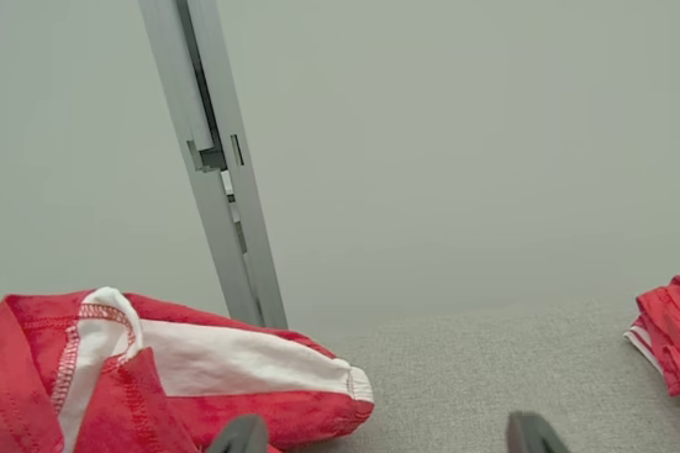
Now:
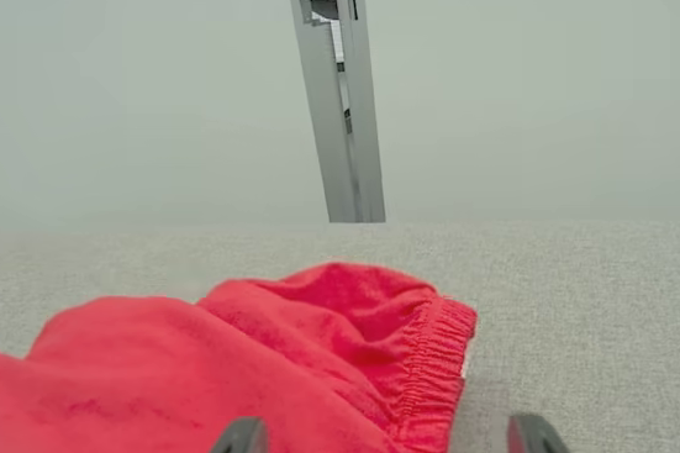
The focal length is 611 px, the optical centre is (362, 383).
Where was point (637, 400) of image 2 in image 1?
hidden
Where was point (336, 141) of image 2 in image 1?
[234, 263]
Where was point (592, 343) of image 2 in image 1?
[481, 408]
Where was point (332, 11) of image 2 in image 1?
[220, 160]
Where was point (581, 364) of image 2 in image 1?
[474, 425]
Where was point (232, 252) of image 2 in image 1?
hidden
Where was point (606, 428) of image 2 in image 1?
out of view
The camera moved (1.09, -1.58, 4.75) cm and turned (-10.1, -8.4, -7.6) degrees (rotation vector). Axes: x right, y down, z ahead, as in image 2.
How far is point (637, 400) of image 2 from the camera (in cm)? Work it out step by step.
In image 1: hidden, so can't triangulate
Depth ≈ 26.6 cm
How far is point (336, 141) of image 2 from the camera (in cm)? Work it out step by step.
In image 1: (234, 263)
Lens distortion: small
Without the rotation = (234, 263) rotated by (10.1, 8.4, 7.6) degrees = (346, 139)
Disparity in x = 346 − 336 = 10 px
Pixels from centre = 346 − 362 = -16 px
Depth = (focal length × move right − pixels from centre × move ahead) ÷ disparity = (611 × 1.09 − (-16) × 4.75) ÷ 10 = (665.99 − (-76)) ÷ 10 = 741.99 ÷ 10 = 74.2 cm
